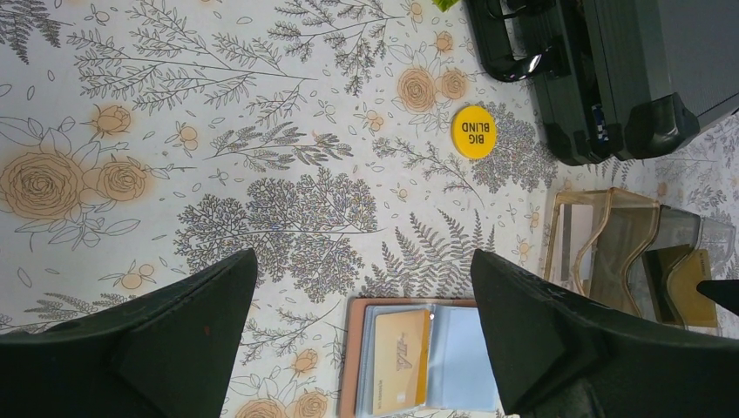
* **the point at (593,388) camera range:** 7.0 centimeters.
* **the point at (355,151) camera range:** 31.1 centimeters.
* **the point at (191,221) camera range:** 26.1 centimeters.
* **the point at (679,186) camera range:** 51.0 centimeters.
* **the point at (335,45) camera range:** 30.1 centimeters.
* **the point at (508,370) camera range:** 11.2 centimeters.
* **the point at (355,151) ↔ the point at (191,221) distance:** 13.6 centimeters.
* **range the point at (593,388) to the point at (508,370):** 4.4 centimeters.
